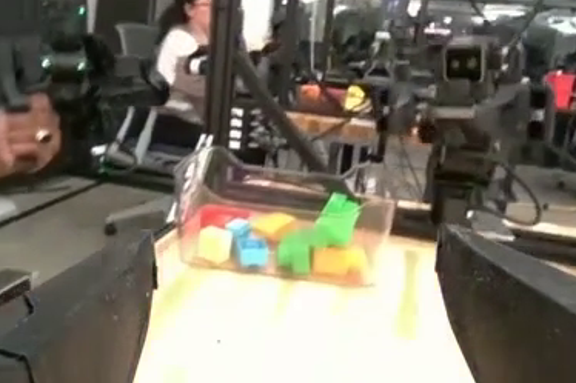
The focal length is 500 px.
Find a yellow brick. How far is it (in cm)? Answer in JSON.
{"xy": [273, 225], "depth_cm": 54.8}
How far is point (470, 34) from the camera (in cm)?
59.5
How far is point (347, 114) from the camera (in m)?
1.80
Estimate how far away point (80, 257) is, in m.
2.44
